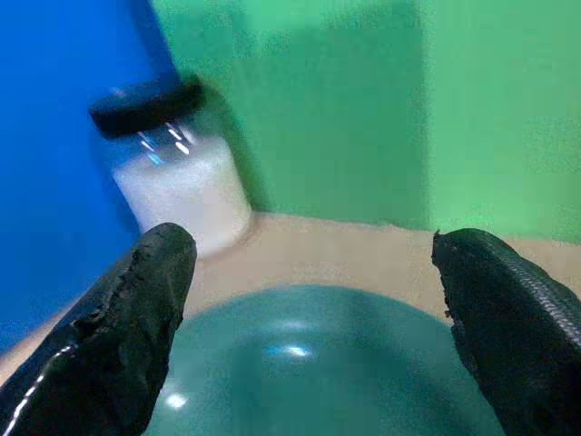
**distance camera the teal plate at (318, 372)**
around 0.204 meters

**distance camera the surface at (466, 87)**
around 0.229 meters

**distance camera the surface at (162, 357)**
around 0.077 meters

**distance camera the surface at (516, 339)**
around 0.067 meters

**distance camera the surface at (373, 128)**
around 0.277 meters

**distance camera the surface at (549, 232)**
around 0.251 meters

